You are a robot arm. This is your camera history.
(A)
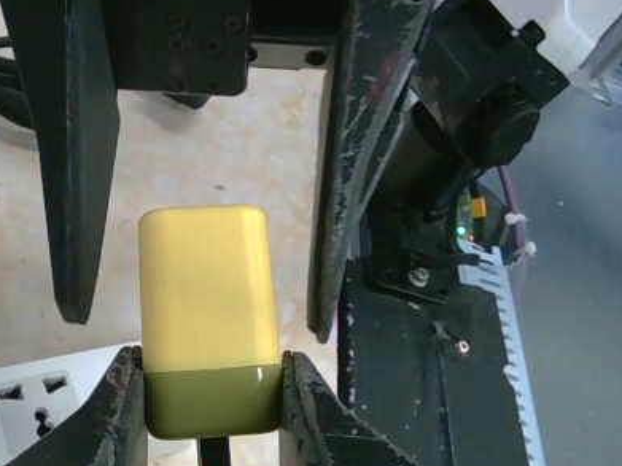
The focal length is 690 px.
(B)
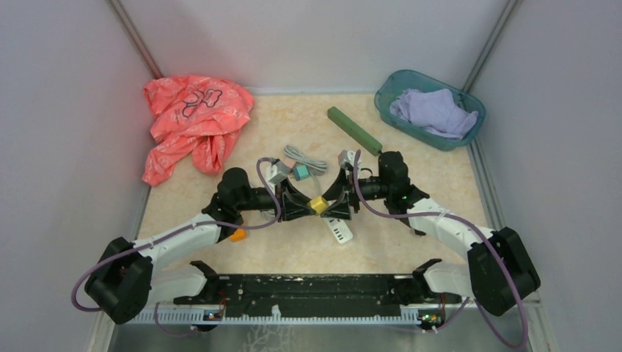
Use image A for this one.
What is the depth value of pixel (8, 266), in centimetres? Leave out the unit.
34.6
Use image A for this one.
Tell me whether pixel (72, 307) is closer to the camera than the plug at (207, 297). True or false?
false
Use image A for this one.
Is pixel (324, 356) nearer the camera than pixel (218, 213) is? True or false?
false
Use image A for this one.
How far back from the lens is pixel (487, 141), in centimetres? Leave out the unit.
42.1
